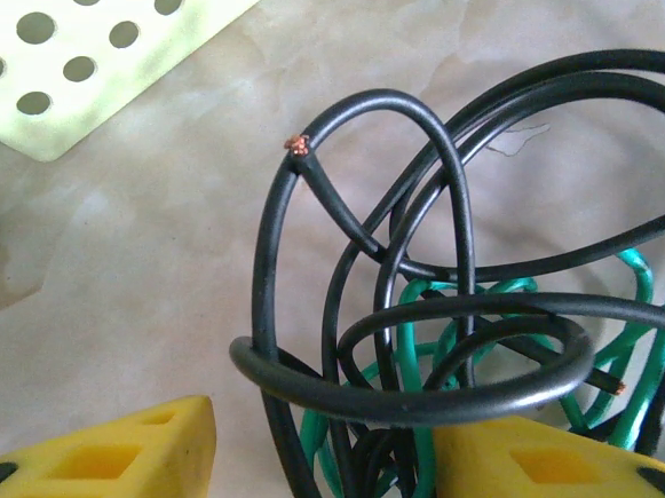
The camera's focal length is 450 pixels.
Prompt: How much distance separates the camera from pixel [140, 18]? I need it in centimeters.
Response: 11.5

Prompt: Say the depth of pixel [440, 65]. I need it in centimeters.
Response: 12.7

Prompt: camera to pixel [221, 199] distance pls
I need it in centimeters.
Response: 12.5

